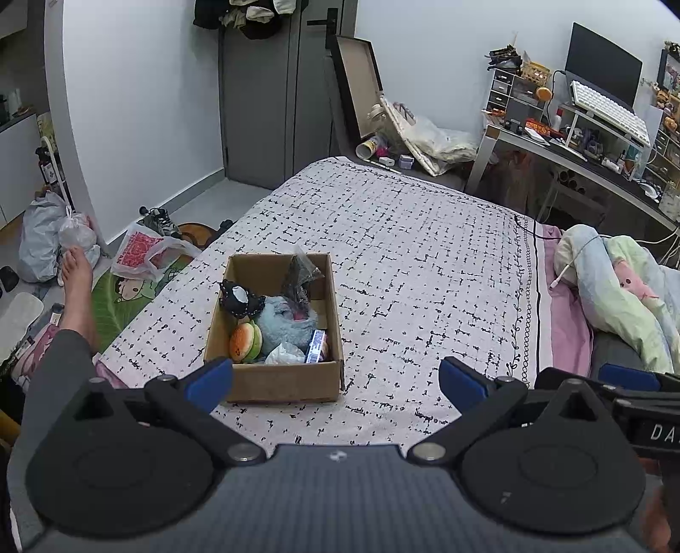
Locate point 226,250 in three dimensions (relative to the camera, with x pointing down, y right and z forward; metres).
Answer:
(-0.065, -0.215, 0.591)

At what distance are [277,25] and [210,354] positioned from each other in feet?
4.811

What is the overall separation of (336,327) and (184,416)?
0.953ft

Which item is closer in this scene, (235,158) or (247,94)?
(247,94)

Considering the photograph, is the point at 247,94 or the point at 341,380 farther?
the point at 247,94

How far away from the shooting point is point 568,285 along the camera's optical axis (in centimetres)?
58.2

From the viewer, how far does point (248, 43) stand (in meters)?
1.206

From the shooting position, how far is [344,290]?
0.538 m

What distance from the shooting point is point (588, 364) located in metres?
0.420

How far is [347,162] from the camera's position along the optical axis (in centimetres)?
93.5

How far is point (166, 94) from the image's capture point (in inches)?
44.65

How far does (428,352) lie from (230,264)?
1.038 ft

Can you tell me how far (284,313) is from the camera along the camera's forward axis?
0.425 meters

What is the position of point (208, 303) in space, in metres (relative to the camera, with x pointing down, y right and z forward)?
(0.033, -0.212, 0.495)

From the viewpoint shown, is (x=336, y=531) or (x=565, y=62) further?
(x=565, y=62)

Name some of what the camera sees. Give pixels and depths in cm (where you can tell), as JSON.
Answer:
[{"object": "desk", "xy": [588, 166], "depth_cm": 66.3}, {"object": "blue plush", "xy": [282, 325], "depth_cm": 39.9}, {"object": "crumpled pastel blanket", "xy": [616, 289]}, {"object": "bed cover", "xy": [425, 264], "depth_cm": 58.9}, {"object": "white keyboard", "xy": [607, 106]}, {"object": "grey door", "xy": [264, 93], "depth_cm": 137.7}]

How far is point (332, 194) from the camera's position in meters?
0.775

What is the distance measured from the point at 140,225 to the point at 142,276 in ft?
0.816
